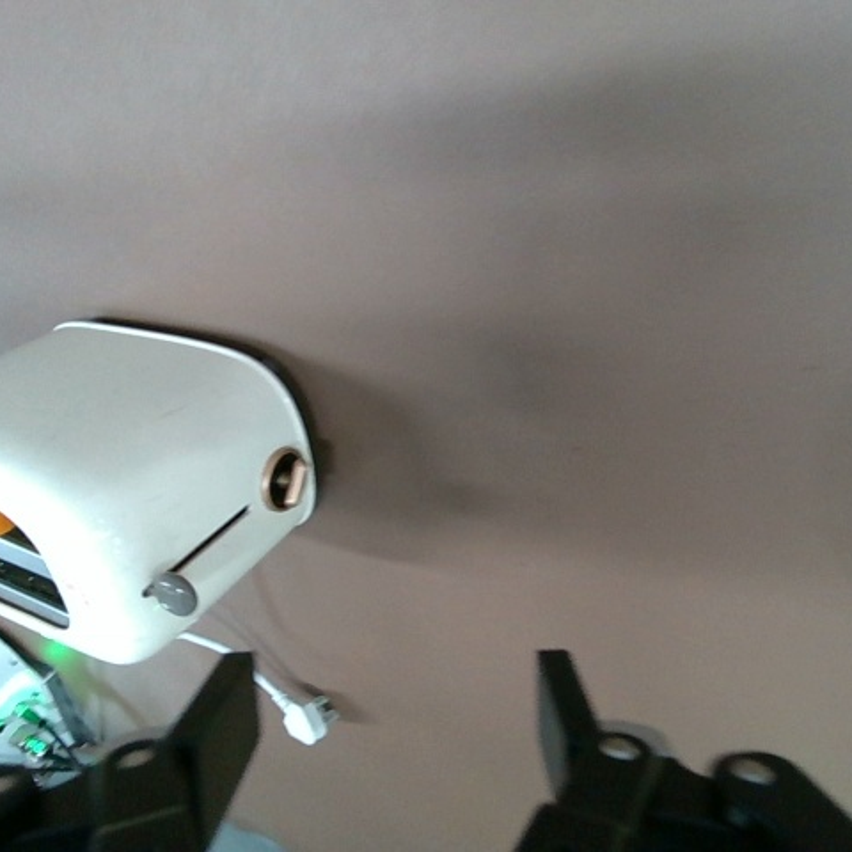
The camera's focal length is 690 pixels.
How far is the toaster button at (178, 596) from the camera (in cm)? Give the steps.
Actual size ≈ 2.4 cm
Endpoints: (154, 580), (195, 608)
Apparent size = sqrt((195 - 154)^2 + (608 - 580)^2) = 50 px
Distance from the camera = focal length * actual size / apparent size = 690 * 2.4 / 50 = 33.1 cm
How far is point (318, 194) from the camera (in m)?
0.353
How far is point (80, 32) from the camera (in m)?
0.372
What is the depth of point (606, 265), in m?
0.304
